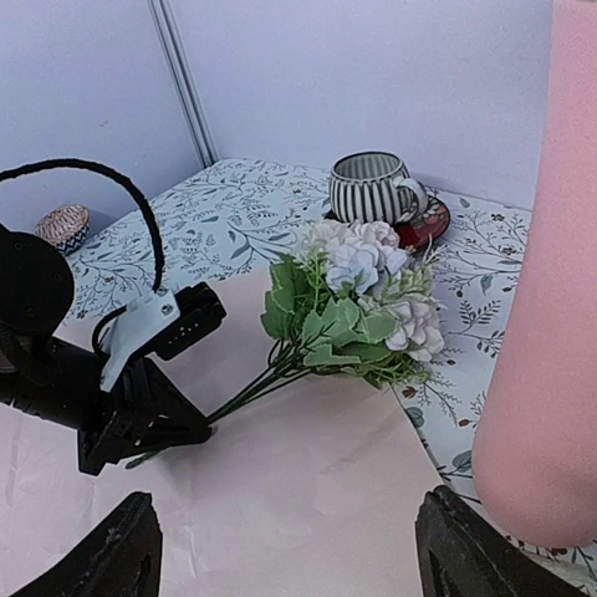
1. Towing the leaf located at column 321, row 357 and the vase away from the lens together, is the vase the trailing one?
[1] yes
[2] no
1
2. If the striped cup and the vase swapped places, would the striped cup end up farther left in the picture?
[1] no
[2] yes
1
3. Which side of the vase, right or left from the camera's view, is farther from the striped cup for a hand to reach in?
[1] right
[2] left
1
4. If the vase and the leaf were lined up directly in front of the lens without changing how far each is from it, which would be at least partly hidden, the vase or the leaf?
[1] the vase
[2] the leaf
2
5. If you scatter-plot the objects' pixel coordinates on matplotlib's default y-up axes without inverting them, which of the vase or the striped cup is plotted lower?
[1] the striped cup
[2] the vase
1
